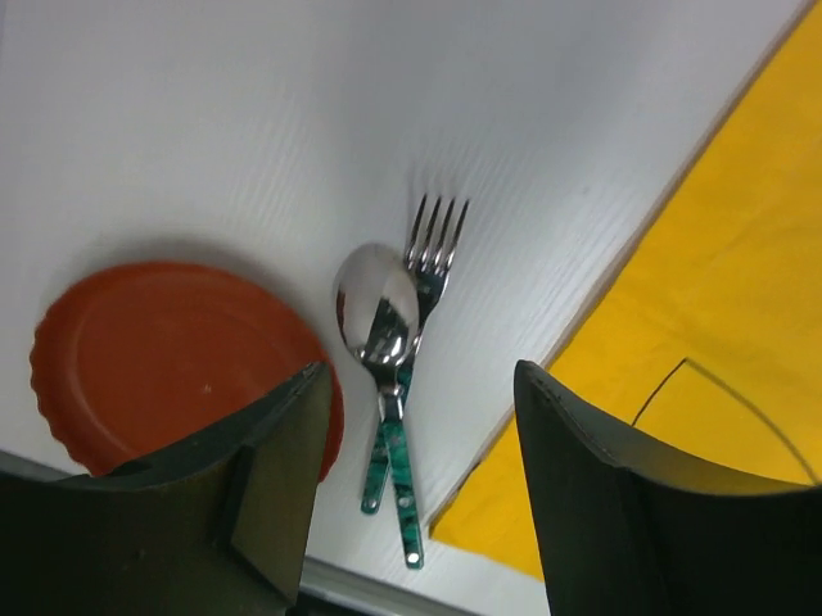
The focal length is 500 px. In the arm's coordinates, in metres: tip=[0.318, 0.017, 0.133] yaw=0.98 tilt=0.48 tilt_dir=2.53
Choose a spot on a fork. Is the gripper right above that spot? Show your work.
Fork: pixel (429, 277)
Going straight down, the gripper lands at: (421, 260)
Offset right in the image ≈ 0.005 m
Offset up in the image ≈ -0.009 m
Image right, in the arm's axes = (cos(yaw), sin(yaw)) = (cos(0.98), sin(0.98)) = (0.557, 0.830)
Image up, in the arm's axes = (-sin(yaw), cos(yaw)) = (-0.830, 0.557)
Move = offset right * image right + offset up * image up = 0.005 * (0.557, 0.830) + (-0.009) * (-0.830, 0.557) = (0.010, -0.001) m
Target = tip + move = (0.318, 0.017) + (0.010, -0.001) = (0.328, 0.016) m
Distance to move = sqrt(0.010^2 + (-0.001)^2) = 0.010 m
Lined up (within 0.02 m)? 0.010 < 0.02, so yes
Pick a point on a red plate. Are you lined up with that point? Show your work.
Red plate: pixel (167, 359)
Going straight down, the gripper lands at: (421, 260)
Offset right in the image ≈ -0.146 m
Offset up in the image ≈ -0.059 m
Image right, in the arm's axes = (cos(yaw), sin(yaw)) = (cos(0.98), sin(0.98)) = (0.557, 0.830)
Image up, in the arm's axes = (-sin(yaw), cos(yaw)) = (-0.830, 0.557)
Move = offset right * image right + offset up * image up = -0.146 * (0.557, 0.830) + (-0.059) * (-0.830, 0.557) = (-0.032, -0.154) m
Target = tip + move = (0.318, 0.017) + (-0.032, -0.154) = (0.286, -0.137) m
Distance to move = sqrt((-0.032)^2 + (-0.154)^2) = 0.157 m
Lined up (within 0.02 m)? 0.157 >= 0.02, so no
